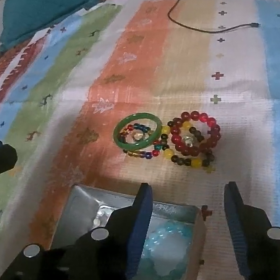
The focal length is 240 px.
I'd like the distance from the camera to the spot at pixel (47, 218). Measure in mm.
roughly 305 mm
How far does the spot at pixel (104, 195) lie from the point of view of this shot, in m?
roughly 0.249 m
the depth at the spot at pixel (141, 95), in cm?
roughly 39.4 cm
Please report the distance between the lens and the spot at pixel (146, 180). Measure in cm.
roughly 30.4 cm
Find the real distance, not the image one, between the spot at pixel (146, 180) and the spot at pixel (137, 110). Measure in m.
roughly 0.125 m
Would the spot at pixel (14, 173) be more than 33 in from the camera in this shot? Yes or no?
no
